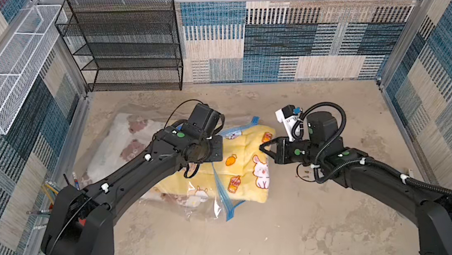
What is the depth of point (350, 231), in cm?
87.3
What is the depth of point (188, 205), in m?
0.900
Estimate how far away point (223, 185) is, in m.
0.855
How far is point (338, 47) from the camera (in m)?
1.150
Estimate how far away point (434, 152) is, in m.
0.990
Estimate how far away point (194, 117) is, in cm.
67.9
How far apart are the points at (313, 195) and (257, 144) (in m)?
0.248
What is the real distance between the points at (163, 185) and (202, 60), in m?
0.507
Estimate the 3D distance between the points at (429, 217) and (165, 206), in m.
0.651
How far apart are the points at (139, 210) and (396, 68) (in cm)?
104.1
